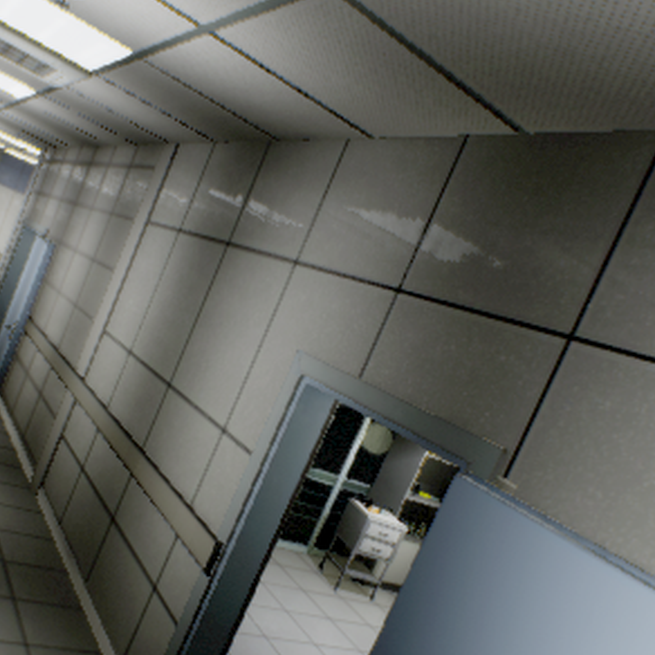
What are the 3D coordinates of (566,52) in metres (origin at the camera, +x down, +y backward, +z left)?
(-0.75, -2.21, -0.65)

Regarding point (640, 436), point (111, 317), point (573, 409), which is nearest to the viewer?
point (640, 436)

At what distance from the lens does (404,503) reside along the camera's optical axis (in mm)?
8470

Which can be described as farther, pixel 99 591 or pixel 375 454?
pixel 375 454

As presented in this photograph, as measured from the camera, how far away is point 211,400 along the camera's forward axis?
4.14 metres

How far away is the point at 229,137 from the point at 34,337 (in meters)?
4.00

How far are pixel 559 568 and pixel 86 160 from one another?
8.02m

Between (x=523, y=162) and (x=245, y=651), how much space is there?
3.84m

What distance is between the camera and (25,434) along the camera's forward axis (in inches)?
274

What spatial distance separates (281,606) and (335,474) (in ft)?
6.84

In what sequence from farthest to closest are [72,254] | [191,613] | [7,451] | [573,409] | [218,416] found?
[72,254] → [7,451] → [218,416] → [191,613] → [573,409]

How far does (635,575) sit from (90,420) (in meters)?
4.64

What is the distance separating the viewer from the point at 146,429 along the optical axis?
471 cm

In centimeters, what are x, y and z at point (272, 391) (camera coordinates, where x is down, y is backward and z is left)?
(35, -367, 30)

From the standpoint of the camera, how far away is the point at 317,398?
350cm

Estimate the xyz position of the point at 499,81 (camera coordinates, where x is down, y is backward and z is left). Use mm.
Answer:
(-790, -2557, -546)

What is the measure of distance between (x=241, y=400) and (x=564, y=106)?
84.3 inches

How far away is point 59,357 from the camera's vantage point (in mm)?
6724

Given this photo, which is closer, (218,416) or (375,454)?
(218,416)

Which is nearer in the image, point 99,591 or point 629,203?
point 629,203

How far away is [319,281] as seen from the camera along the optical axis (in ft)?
12.1

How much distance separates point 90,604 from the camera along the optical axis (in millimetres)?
4423

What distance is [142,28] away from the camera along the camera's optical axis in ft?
11.5
